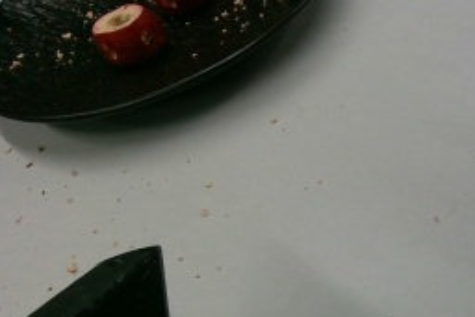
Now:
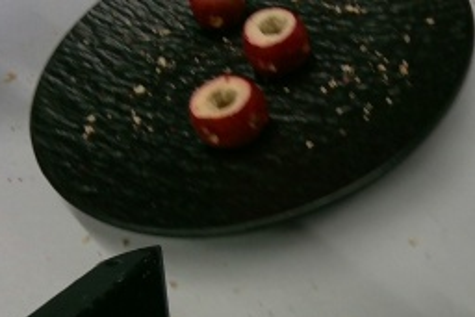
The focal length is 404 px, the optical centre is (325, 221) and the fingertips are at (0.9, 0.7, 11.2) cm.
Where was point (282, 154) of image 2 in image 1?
[172, 65]
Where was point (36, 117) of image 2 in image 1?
out of view
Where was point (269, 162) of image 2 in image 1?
[160, 71]
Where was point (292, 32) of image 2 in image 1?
out of view
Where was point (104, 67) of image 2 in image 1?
[39, 21]
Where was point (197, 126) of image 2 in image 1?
[98, 44]
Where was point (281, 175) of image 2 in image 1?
[167, 78]
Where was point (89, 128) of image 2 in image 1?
[17, 63]
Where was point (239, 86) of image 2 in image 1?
[134, 10]
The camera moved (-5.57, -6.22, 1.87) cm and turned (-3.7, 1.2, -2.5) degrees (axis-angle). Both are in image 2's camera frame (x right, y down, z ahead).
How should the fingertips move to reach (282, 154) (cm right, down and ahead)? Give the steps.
Match in image 1: (172, 65)
Lens distortion: small
With the camera's turn undone = (172, 65) rotated by (3.7, -1.2, 2.5) degrees = (166, 26)
Shift in y = 26 - 154 = -128 px
Pixels from centre = 26 - 221 = -195 px
Depth = (focal length * move down - pixels from centre * move ahead) / shift = (404 * (-6.22) - (-195) * 1.87) / (-128) = (-2512.88 - (-364.65)) / (-128) = -2148.23 / (-128) = 16.8 cm
Right of the camera = (x - centre x) * depth / focal length = (282 - 325) * 16.8 / 404 = -1.8 cm
Down from the camera = (y - centre y) * depth / focal length = (154 - 221) * 16.8 / 404 = -2.8 cm
Offset = (right, down, depth) - fingertips = (-1.8, -2.8, 16.8) - (0.9, 0.7, 11.2) = (-2.7, -3.5, 5.6) cm
Is that point where the fingertips would close? no
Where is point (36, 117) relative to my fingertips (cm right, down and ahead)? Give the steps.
Match in image 1: out of view, so can't triangulate
Depth by eye: about 18.5 cm
Right of the camera: about -13.4 cm
Down from the camera: about -4.8 cm
Offset = (right, down, depth) - fingertips = (-13.4, -4.8, 18.5) - (0.9, 0.7, 11.2) = (-14.3, -5.5, 7.3) cm
Is that point where the fingertips would close? no
